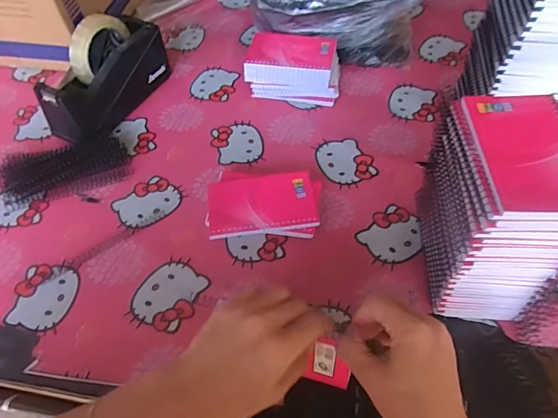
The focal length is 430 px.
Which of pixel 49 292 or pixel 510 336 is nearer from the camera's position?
pixel 510 336

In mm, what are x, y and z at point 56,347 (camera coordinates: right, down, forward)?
(-237, 148, 455)

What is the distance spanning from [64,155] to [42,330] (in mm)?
246

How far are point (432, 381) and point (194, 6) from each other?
824mm

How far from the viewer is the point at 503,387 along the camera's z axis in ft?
1.397

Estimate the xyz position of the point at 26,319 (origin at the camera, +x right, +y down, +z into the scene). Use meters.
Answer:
(-0.282, 0.124, 0.478)

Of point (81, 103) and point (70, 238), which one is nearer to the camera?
point (70, 238)

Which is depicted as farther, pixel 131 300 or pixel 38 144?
pixel 38 144

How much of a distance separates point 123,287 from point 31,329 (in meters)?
0.104

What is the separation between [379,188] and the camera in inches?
22.53

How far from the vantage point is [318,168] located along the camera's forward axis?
59.6cm

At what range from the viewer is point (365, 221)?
1.775ft

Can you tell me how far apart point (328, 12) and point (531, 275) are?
0.476m

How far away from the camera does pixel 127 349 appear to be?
0.455 metres

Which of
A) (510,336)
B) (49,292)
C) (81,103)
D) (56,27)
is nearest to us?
(510,336)

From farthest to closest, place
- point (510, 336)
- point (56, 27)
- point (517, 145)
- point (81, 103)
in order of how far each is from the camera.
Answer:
point (56, 27) > point (81, 103) > point (510, 336) > point (517, 145)

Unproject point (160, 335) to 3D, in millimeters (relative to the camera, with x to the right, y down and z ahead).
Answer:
(-128, 137, 462)

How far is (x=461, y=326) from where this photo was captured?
1.515 feet

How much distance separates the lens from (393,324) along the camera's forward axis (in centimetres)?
33.2

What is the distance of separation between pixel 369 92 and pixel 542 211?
421mm

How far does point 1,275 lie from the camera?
0.512 metres

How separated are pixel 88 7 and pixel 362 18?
452 mm

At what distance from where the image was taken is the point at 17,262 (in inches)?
20.46
